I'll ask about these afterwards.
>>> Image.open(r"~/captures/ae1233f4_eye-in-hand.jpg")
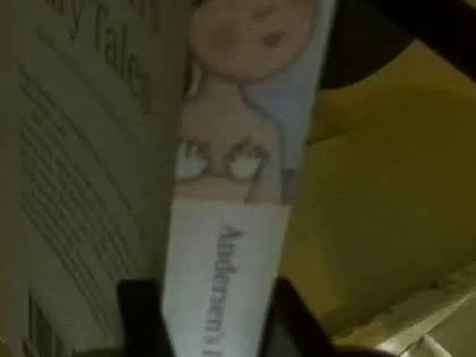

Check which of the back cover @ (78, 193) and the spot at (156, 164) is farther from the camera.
Looks like the back cover @ (78, 193).
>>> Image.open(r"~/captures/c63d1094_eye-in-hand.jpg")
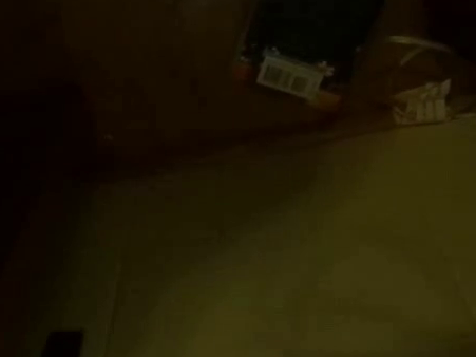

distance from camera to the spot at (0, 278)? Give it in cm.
The depth is 46.6 centimetres.
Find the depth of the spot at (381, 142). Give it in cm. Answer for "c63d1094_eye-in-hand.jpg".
The spot at (381, 142) sits about 75.2 centimetres away.
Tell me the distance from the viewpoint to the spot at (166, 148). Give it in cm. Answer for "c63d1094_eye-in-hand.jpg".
81.1 centimetres, roughly.
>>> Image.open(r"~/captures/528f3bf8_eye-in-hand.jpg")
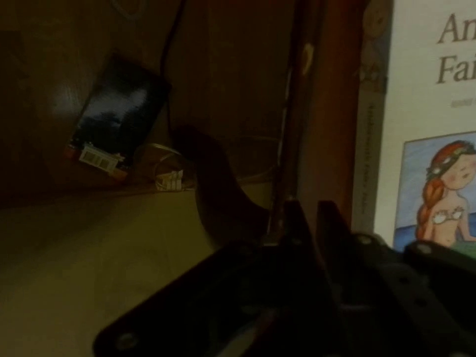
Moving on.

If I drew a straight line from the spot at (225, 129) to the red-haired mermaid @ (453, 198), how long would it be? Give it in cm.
About 55.6 centimetres.
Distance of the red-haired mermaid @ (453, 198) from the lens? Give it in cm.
18.7 centimetres, roughly.
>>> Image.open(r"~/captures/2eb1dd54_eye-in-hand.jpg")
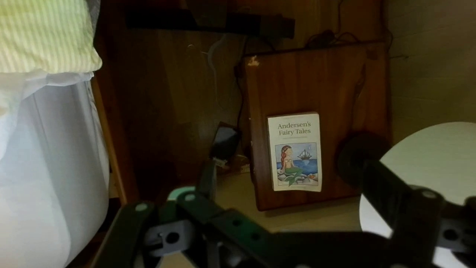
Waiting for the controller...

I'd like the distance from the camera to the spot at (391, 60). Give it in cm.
Its depth is about 116.2 centimetres.
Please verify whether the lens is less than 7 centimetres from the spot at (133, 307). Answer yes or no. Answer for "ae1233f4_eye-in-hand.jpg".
no
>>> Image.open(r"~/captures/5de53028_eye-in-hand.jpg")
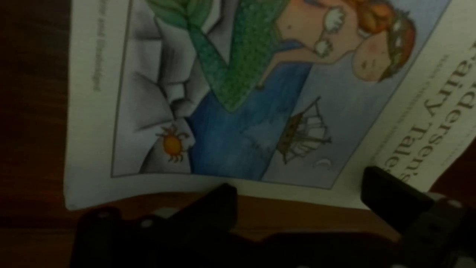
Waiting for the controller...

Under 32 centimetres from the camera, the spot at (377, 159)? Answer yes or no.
yes
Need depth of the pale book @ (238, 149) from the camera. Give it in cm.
Its depth is about 12.9 centimetres.
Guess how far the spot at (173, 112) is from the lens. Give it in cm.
About 11.1 centimetres from the camera.
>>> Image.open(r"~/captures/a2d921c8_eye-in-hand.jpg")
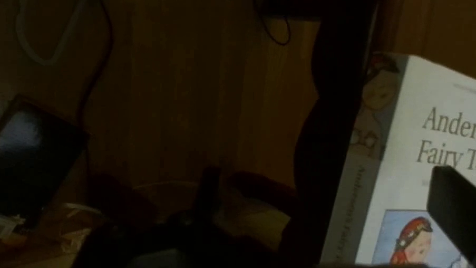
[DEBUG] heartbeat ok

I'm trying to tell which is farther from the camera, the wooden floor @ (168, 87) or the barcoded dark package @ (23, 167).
The wooden floor is further.
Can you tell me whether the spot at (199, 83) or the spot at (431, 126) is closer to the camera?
The spot at (431, 126) is in front.
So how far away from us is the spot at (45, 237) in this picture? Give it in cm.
That's 61.9 centimetres.
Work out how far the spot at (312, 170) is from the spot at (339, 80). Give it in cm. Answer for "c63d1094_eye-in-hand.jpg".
roughly 9.6 centimetres
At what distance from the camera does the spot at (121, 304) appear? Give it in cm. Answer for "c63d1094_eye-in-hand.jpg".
I'd estimate 59.0 centimetres.
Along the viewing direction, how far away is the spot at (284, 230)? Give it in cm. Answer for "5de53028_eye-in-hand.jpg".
Maybe 18.8 centimetres.
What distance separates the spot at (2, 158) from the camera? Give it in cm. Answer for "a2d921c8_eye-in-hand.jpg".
That's 56.4 centimetres.
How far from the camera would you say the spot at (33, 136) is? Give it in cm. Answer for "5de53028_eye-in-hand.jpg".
11.8 centimetres or so.
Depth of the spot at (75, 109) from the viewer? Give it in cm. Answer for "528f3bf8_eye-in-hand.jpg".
Its depth is about 62.4 centimetres.
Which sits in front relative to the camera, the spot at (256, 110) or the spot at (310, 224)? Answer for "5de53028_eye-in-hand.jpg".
I'd say the spot at (256, 110).
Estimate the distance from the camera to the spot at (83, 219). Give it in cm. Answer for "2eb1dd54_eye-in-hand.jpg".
Its depth is about 56.4 centimetres.
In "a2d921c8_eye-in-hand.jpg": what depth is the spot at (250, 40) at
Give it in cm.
77.6 centimetres.
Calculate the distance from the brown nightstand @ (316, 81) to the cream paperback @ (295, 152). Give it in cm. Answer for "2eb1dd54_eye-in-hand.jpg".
About 18.6 centimetres.
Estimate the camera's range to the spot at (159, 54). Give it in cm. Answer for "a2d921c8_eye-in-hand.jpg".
Depth: 67.5 centimetres.
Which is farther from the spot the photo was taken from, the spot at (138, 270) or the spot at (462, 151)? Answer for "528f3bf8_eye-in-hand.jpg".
The spot at (138, 270) lies farther out.
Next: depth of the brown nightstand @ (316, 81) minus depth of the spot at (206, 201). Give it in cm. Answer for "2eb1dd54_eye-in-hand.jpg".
58.0 centimetres farther.
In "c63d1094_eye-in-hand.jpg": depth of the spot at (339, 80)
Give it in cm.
Close to 76.7 centimetres.
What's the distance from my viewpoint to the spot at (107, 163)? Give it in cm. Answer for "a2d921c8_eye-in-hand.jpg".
The camera is 66.5 centimetres from the spot at (107, 163).
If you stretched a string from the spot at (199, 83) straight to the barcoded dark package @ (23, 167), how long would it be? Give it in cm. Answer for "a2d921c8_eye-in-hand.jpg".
Roughly 31.8 centimetres.
